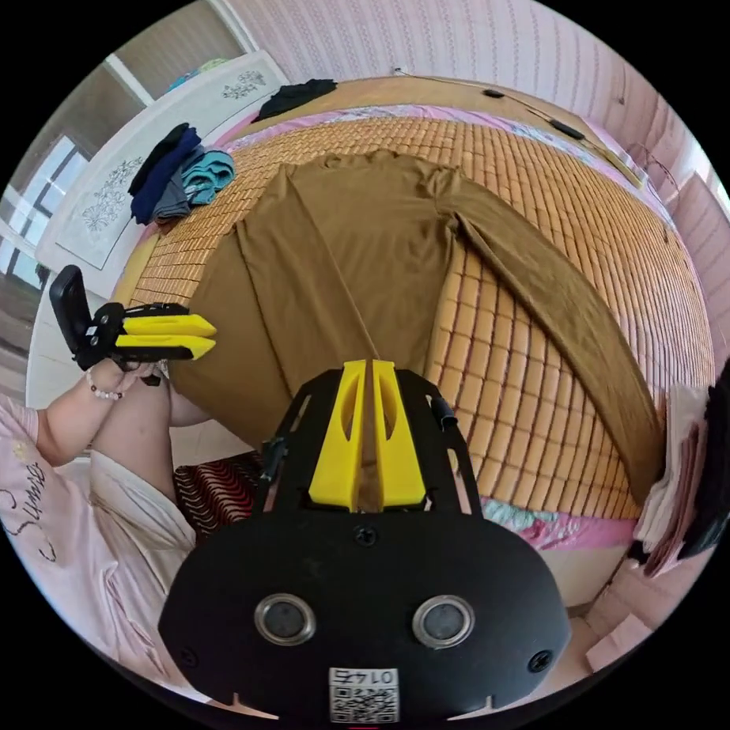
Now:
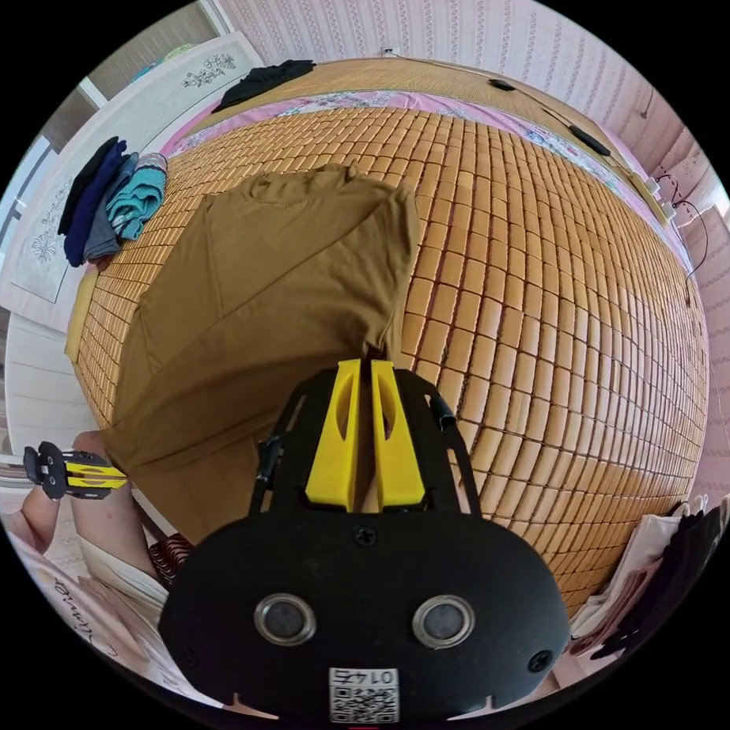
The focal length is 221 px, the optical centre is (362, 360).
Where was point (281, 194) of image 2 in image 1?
[351, 163]
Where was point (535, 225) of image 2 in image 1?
[518, 177]
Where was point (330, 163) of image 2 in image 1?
[381, 148]
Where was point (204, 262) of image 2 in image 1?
[295, 200]
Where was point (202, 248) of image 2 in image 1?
[291, 194]
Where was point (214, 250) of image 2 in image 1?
[303, 193]
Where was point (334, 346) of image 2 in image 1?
[404, 225]
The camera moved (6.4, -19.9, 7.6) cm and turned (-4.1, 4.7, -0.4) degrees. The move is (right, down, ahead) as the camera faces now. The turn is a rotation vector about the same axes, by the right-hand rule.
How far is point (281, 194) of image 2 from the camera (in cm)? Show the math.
Same point in image 1: (351, 163)
Lens distortion: too large to triangulate
Estimated depth: about 24.5 cm
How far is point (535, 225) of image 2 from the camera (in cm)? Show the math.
Same point in image 1: (518, 177)
Lens distortion: too large to triangulate
Estimated depth: about 19.5 cm
